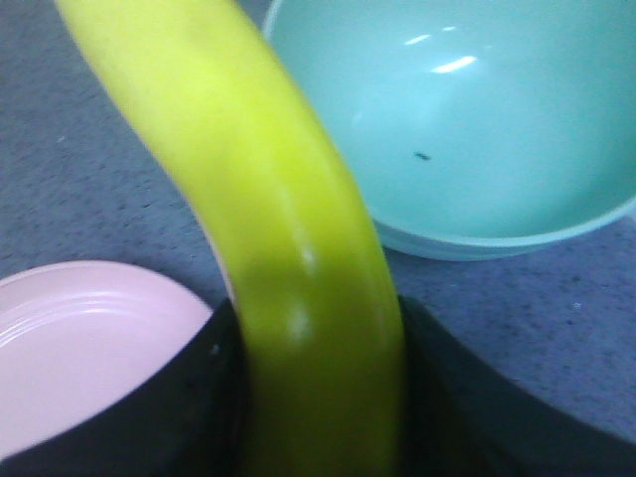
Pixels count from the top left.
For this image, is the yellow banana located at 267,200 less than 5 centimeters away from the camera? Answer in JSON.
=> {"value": false}
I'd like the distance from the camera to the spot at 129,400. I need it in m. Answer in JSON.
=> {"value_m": 0.073}
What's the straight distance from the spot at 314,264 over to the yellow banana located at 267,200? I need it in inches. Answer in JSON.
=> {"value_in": 0.6}
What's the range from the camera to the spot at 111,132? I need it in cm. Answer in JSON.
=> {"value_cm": 31.7}
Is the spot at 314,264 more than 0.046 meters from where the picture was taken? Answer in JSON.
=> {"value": true}
